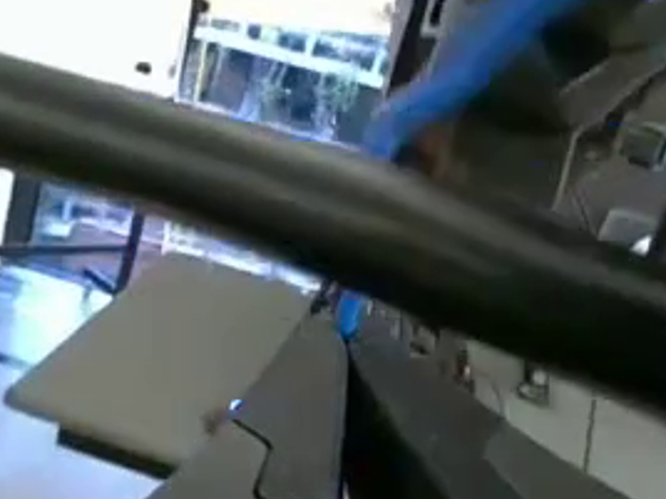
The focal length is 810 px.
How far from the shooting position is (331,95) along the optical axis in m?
3.141

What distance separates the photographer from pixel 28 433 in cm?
228.9

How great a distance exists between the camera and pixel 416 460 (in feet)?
0.232

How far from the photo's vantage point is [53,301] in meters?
3.191

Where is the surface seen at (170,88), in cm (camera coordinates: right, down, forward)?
(-62.0, -61.2, 297.4)

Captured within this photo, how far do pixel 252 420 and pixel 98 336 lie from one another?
37.75 inches

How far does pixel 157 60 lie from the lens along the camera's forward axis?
2901mm

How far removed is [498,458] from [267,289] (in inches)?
48.96

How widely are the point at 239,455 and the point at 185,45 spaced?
3048 mm

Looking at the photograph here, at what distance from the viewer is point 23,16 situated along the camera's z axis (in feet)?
8.161

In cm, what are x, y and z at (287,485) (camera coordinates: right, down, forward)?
(-0.4, 1.8, 6.3)

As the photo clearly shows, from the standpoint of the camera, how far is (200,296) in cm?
119.7

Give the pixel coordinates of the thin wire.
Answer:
(346, 314)

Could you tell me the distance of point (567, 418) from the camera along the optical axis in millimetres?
980
